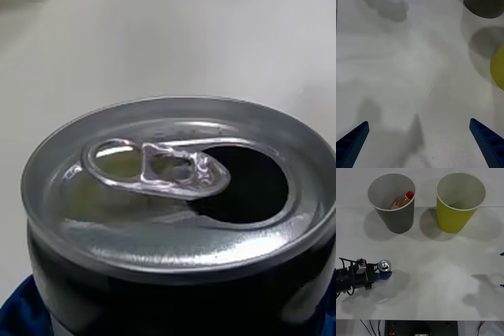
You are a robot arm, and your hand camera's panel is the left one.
* **Distance (the surface at x=57, y=48, the surface at x=11, y=95):** 5 cm.
* **the surface at x=167, y=6 depth:** 36 cm.
* **range the surface at x=86, y=53 to the surface at x=79, y=23:** 3 cm.
* **the surface at x=73, y=60 distance from viewpoint:** 32 cm.
* **camera depth of the surface at x=11, y=95:** 29 cm.
